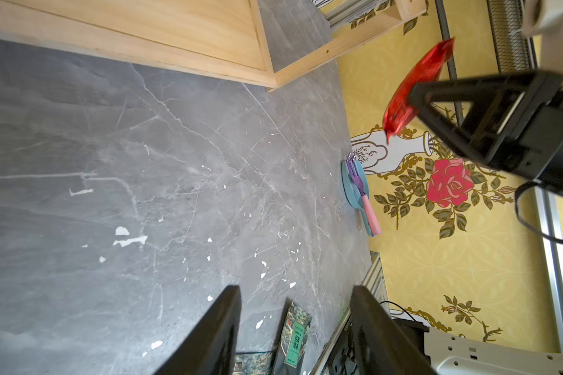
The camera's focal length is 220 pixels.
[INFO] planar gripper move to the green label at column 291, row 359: 0.0 centimetres left, 26.8 centimetres down
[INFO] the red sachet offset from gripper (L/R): 10.3 centimetres right
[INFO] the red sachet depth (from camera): 20.9 centimetres
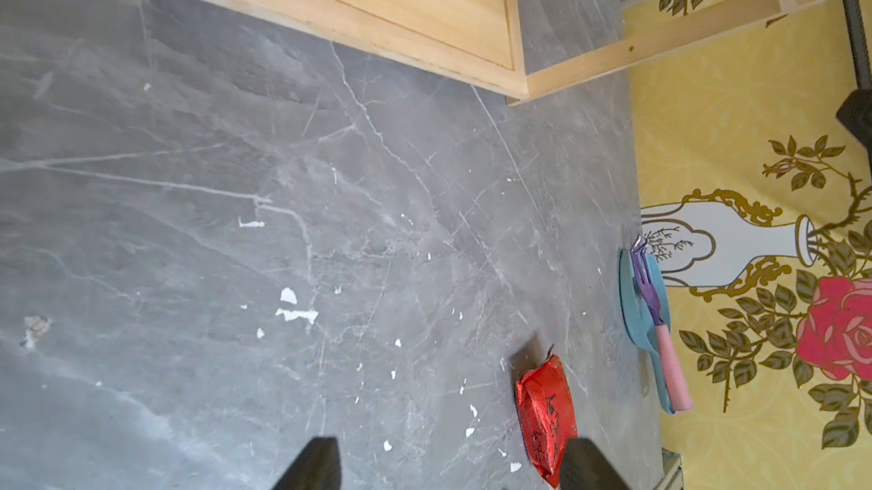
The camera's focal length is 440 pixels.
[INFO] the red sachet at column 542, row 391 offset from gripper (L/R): 8.2 centimetres right
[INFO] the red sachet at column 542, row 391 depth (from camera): 36.2 centimetres
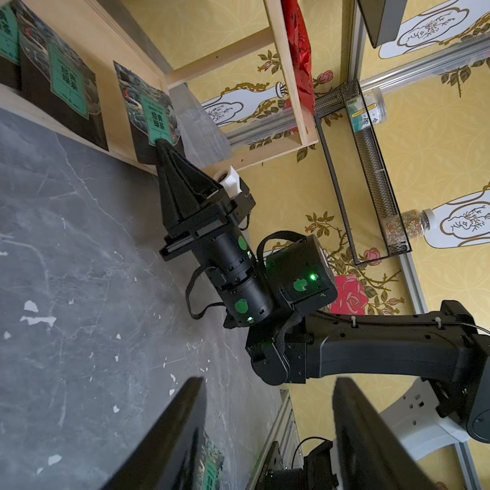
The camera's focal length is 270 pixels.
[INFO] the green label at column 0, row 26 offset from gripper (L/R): 18.0 centimetres left
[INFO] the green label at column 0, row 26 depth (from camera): 18.5 centimetres
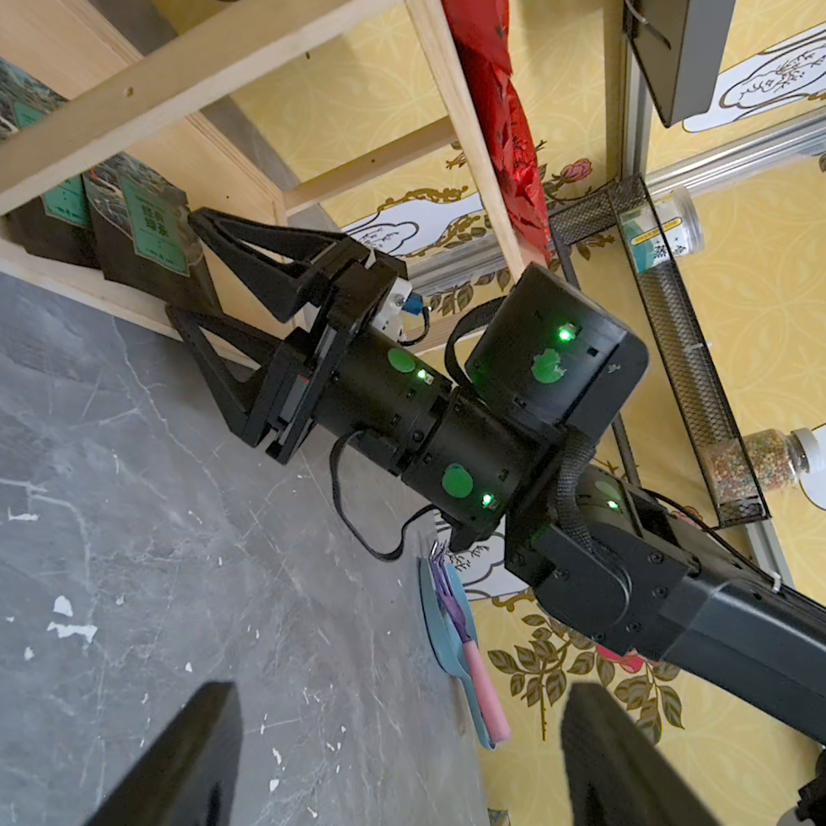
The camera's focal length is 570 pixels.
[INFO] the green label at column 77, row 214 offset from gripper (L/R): 14.8 centimetres left
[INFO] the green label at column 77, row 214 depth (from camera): 26.5 centimetres
